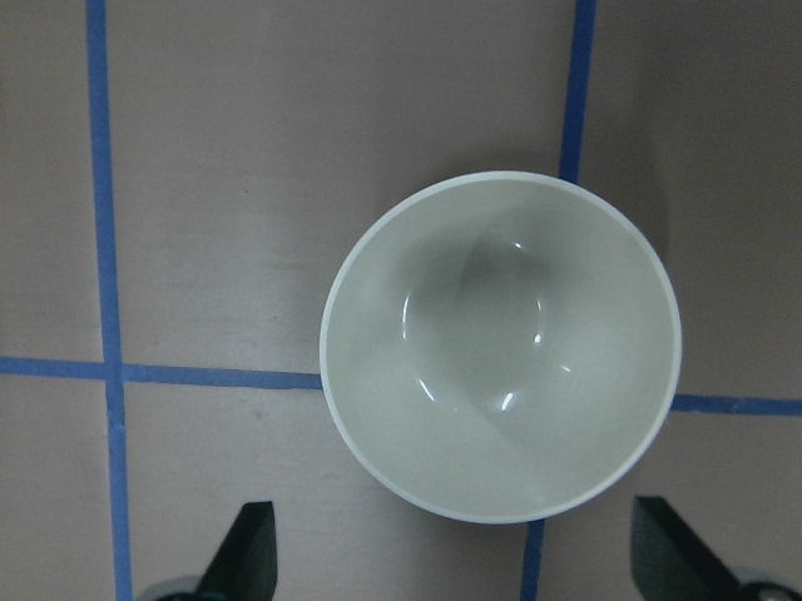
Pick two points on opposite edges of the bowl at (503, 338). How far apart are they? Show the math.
Physical size ≈ 15.5 cm
Opposite edges: (320, 347), (681, 347)
Apparent size = 681 - 320 = 361 px
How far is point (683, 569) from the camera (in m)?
0.112
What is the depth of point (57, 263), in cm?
30.4
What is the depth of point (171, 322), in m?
0.311
